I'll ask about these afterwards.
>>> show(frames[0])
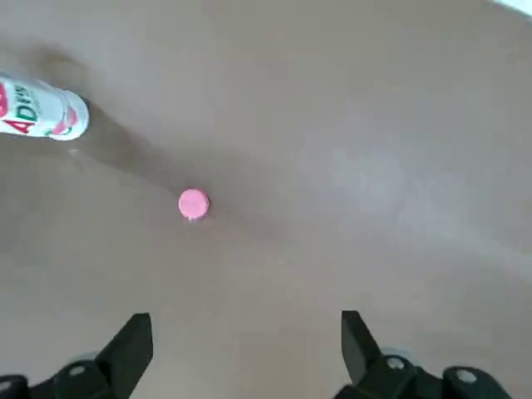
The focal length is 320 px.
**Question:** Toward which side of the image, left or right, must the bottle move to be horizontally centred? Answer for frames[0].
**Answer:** right

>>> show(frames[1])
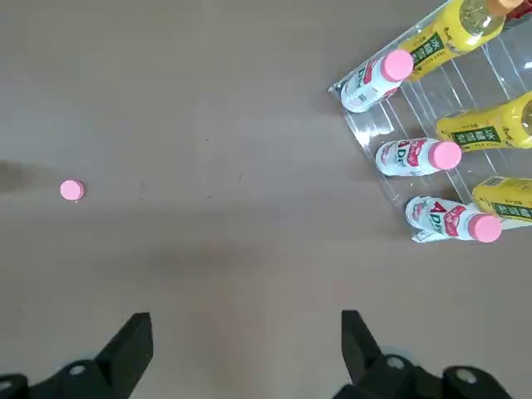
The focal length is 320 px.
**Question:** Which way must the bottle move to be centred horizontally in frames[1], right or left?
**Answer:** left

